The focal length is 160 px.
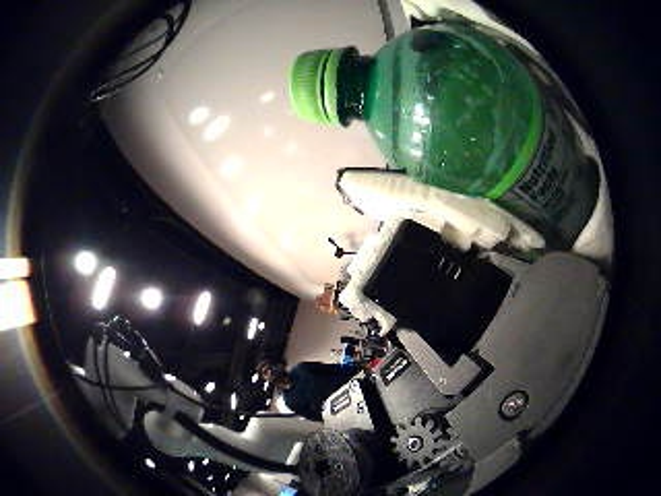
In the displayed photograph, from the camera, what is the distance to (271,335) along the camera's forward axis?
4.95m

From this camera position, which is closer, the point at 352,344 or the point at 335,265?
the point at 335,265

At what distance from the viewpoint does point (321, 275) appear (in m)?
2.55

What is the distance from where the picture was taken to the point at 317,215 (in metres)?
1.26

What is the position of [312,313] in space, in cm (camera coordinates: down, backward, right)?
(276.8, -609.5, -60.8)

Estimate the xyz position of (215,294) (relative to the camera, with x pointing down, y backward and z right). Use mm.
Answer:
(1183, -3170, -2663)

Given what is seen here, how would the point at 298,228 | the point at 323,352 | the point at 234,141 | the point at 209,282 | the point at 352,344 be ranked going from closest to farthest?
the point at 234,141
the point at 298,228
the point at 209,282
the point at 352,344
the point at 323,352

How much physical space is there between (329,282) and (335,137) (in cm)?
239.1

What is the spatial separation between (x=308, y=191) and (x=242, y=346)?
439.6 centimetres

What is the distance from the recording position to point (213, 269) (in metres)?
3.16

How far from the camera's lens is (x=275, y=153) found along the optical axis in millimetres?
826

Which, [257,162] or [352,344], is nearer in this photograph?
[257,162]

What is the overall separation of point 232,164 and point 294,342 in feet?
21.38

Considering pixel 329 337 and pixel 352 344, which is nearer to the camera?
pixel 352 344

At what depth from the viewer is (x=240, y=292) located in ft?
12.74

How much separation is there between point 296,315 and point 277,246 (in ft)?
16.88

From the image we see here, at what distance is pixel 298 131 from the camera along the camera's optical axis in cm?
67.6

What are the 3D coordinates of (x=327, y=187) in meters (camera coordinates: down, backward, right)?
(-0.368, -0.973, -0.004)

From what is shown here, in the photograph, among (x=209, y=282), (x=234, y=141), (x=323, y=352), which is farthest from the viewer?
(x=323, y=352)

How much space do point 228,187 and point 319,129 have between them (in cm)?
98.5

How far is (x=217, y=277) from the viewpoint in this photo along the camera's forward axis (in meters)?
3.25

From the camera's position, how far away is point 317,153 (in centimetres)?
77.6

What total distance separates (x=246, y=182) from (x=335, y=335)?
19.481 ft
